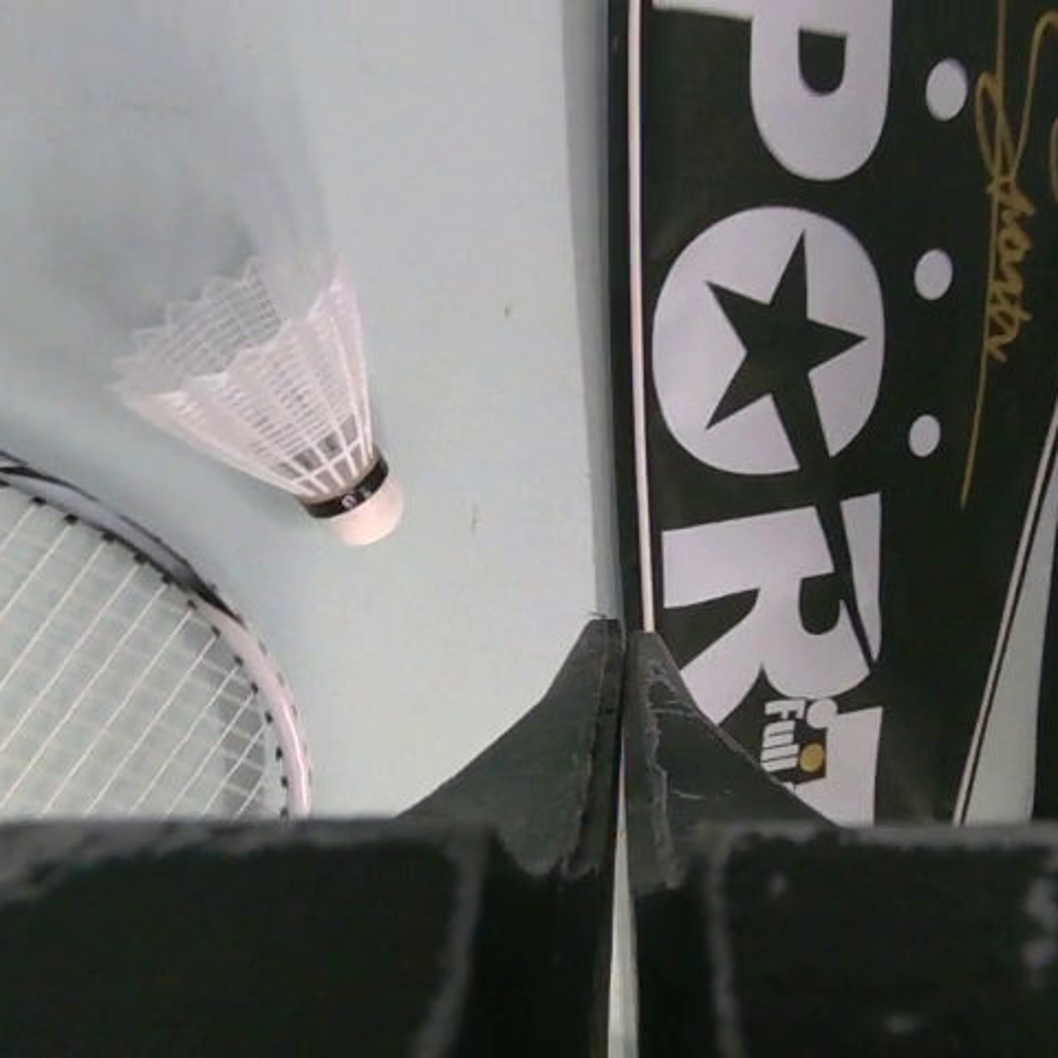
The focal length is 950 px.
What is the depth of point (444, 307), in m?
0.287
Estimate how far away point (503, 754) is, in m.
0.089
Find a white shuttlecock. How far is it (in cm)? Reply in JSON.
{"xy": [247, 373], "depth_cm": 23.6}
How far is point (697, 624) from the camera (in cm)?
33.8
